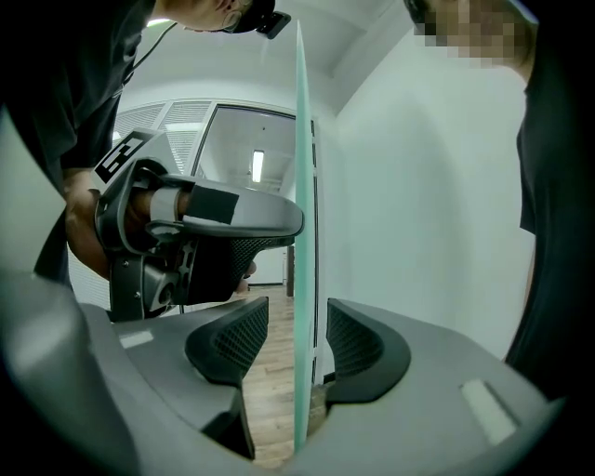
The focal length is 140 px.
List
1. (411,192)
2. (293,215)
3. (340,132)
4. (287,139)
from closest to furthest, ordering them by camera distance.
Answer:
(293,215) → (411,192) → (340,132) → (287,139)

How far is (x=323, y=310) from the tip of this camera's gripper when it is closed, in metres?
0.80

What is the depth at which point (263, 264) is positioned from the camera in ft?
12.60

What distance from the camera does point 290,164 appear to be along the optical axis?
129.93 inches

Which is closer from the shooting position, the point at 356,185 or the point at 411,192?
the point at 411,192

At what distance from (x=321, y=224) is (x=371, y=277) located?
1.400 ft

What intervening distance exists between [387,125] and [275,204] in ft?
3.16

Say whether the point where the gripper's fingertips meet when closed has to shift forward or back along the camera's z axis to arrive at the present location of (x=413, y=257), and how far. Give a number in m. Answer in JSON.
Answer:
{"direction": "forward", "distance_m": 0.405}

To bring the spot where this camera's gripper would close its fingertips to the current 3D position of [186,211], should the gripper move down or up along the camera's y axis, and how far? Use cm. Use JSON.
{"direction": "up", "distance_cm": 6.8}

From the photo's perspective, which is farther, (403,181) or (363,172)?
(363,172)

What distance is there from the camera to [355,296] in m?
0.81

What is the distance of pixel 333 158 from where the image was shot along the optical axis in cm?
96.7

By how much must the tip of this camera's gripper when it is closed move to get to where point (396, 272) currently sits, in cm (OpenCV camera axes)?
(47.7, 12.7, 47.4)

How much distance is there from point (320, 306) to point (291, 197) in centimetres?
273.8

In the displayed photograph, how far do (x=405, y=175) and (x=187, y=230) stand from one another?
0.81 meters

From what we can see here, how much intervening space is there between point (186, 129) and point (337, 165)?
113.4cm

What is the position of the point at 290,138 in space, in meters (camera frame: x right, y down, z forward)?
(-0.160, -2.034, 2.588)

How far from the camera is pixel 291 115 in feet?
3.09

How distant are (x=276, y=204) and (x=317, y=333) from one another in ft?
3.00

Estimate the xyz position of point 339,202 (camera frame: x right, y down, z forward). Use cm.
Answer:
(28.3, -22.6, 92.1)

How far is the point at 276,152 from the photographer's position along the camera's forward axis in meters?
2.95

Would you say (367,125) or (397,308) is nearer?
(397,308)

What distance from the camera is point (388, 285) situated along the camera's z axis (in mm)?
615

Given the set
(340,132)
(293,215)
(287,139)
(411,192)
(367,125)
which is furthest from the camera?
(287,139)

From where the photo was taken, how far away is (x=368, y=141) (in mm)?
757

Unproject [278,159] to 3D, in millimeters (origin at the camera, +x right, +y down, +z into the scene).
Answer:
(-481, -1854, 3164)

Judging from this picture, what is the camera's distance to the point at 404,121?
1.651ft
